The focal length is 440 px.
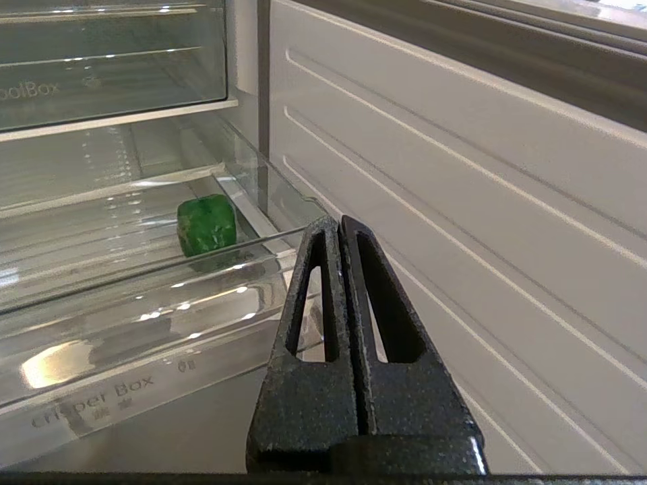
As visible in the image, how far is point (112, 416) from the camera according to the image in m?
0.366

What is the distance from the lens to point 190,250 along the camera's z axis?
50.4 cm

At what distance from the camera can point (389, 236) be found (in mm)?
351

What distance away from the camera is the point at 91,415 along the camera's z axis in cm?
35.3

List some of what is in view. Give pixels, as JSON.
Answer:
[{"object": "shallower clear tray", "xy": [36, 88]}]

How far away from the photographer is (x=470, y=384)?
31.9 centimetres

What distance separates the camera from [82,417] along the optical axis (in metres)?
0.350

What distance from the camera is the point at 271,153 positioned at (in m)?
0.501
